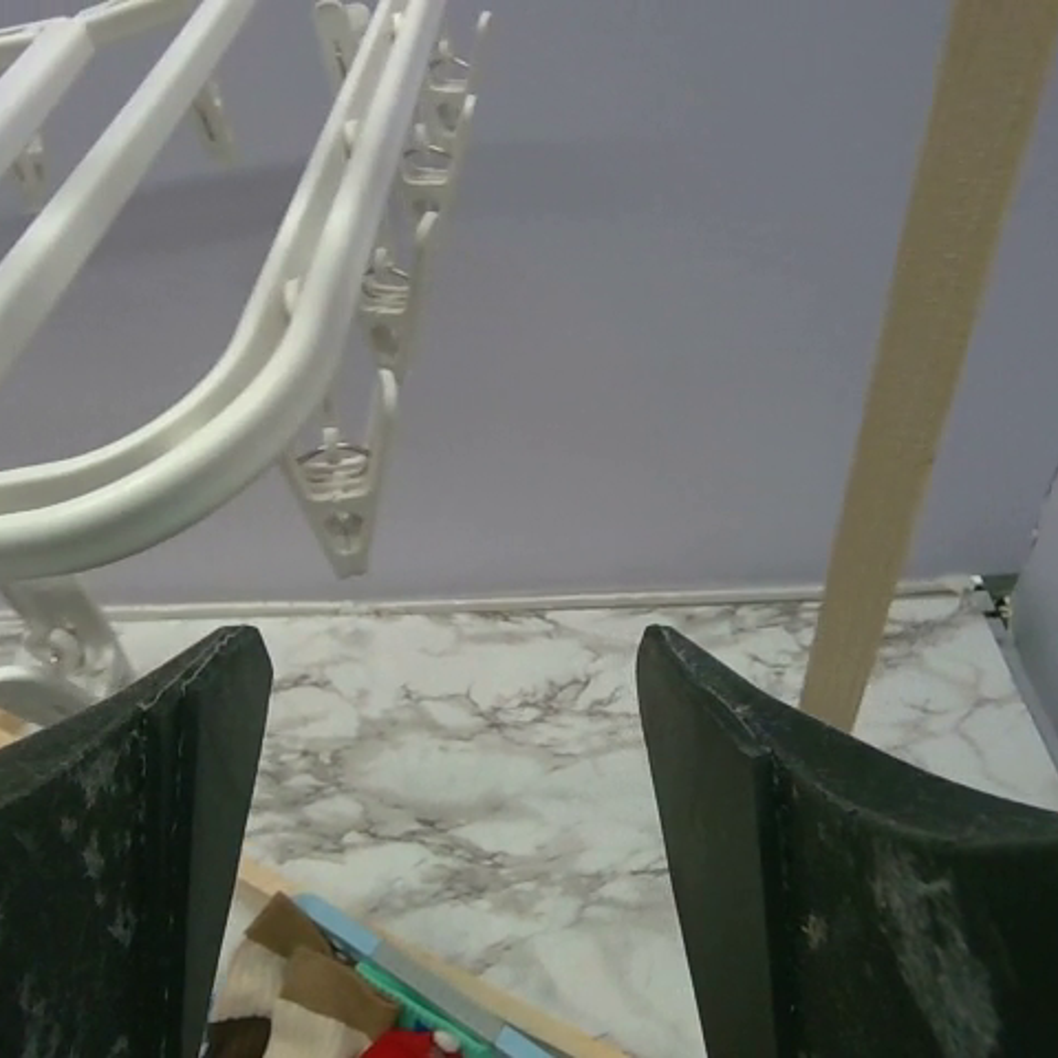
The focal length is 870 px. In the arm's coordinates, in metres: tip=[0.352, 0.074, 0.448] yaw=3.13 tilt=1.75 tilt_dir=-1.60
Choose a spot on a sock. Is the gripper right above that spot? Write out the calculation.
Sock: pixel (329, 1015)
Where the gripper would land: below the image
Error right in the image ≈ -0.116 m
Error up in the image ≈ 0.084 m
Image right, in the arm's axes = (cos(yaw), sin(yaw)) = (cos(3.13), sin(3.13)) = (-1.000, 0.012)
Image up, in the arm's axes = (-sin(yaw), cos(yaw)) = (-0.012, -1.000)
Move = error right * image right + error up * image up = -0.116 * (-1.000, 0.012) + 0.084 * (-0.012, -1.000) = (0.115, -0.085) m
Target = tip + move = (0.352, 0.074) + (0.115, -0.085) = (0.467, -0.011) m
Distance to move = sqrt(0.115^2 + (-0.085)^2) = 0.143 m
Lined up (within 0.02 m)? 0.143 >= 0.02, so no
